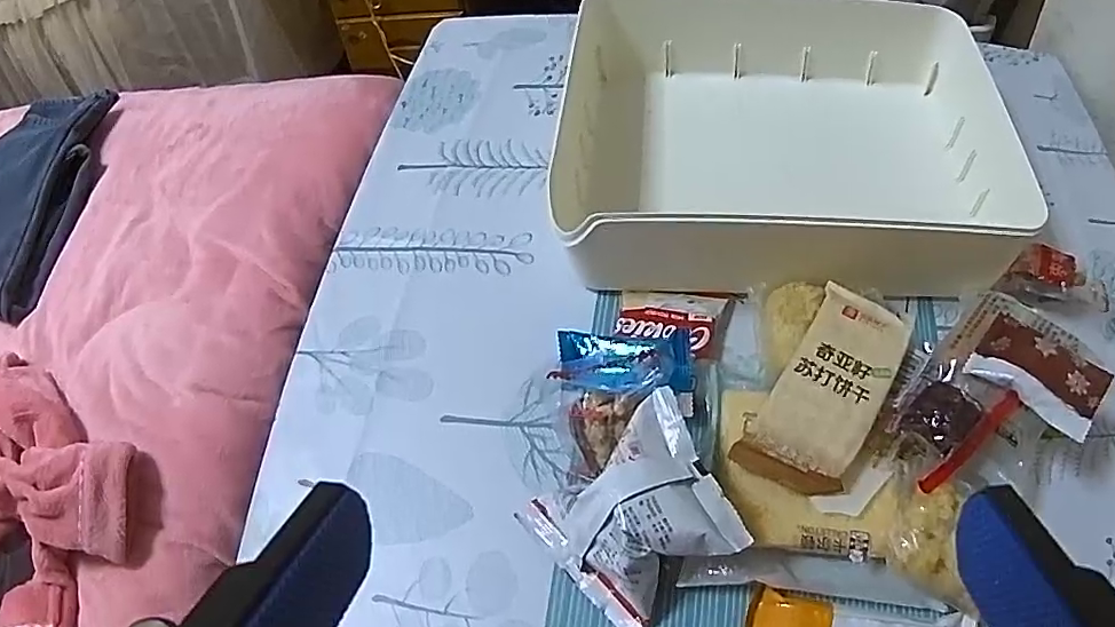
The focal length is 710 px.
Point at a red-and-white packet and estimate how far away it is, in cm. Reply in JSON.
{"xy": [1037, 365], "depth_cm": 35.8}
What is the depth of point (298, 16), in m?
1.385
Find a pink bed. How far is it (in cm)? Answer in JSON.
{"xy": [121, 251], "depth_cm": 68.1}
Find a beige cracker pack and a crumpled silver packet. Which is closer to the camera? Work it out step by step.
Beige cracker pack: pixel (831, 394), depth ≈ 38.3 cm
Crumpled silver packet: pixel (648, 514), depth ≈ 32.3 cm
Depths: 32.3 < 38.3
Closer: crumpled silver packet
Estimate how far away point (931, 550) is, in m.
0.323
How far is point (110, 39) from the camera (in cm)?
127.6
